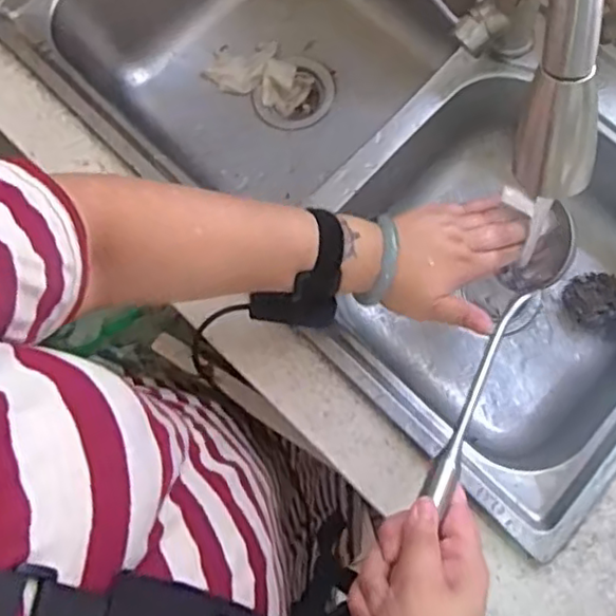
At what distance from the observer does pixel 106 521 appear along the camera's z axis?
34.3cm

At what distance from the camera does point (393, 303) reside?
21.38 inches

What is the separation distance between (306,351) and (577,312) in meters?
0.32

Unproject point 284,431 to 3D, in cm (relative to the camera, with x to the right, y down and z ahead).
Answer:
(-1.6, 11.4, 69.1)

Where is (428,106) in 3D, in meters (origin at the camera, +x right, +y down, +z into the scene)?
(0.124, -0.209, 0.644)

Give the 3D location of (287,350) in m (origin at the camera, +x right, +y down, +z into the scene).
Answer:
(-0.013, 0.033, 0.630)

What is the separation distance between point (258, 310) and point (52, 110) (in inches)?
13.19

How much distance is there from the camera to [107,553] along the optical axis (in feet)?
1.11

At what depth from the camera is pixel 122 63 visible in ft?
2.78

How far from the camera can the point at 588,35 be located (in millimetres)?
301

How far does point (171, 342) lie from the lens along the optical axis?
72.5cm

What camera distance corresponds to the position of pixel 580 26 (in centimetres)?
29.9

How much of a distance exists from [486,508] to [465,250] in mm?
211

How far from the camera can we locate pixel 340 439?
60.2cm

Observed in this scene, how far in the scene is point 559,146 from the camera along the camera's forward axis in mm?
358
